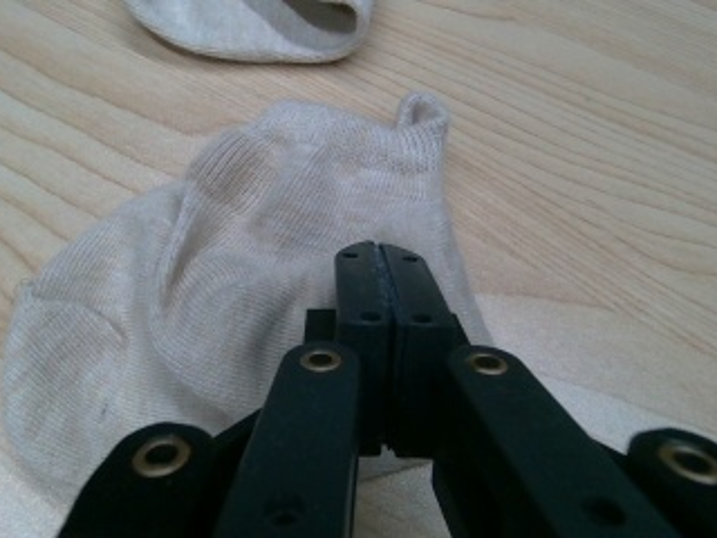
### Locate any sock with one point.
(x=231, y=292)

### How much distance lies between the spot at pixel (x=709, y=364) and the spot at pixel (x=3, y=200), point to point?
about 18.0 centimetres

